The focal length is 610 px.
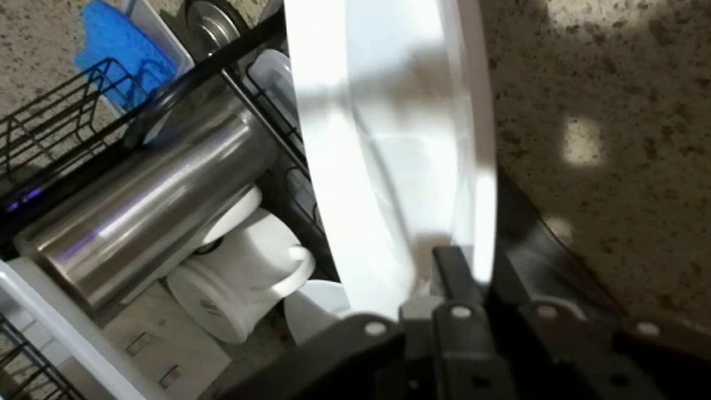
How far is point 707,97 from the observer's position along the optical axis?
1.077 feet

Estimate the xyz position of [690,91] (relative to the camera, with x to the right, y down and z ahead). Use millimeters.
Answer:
(181, -59, 331)

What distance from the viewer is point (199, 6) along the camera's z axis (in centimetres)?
54.0

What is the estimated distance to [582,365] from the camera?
0.101 m

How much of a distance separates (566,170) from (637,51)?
0.099 m

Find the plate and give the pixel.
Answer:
(392,86)

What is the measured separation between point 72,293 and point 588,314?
371 millimetres

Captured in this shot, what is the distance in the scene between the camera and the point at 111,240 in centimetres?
41.0

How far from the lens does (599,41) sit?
0.346m

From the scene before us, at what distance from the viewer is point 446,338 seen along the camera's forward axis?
11.7 centimetres

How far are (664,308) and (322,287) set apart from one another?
27.0cm

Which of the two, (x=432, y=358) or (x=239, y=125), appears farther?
(x=239, y=125)

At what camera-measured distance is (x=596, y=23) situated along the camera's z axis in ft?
1.117

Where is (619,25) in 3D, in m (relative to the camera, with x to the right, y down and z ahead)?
(0.142, -0.094, 0.333)

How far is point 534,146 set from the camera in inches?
16.49

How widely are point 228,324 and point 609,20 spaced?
1.274ft

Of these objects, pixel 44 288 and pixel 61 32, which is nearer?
pixel 44 288

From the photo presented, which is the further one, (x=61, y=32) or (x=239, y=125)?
(x=61, y=32)
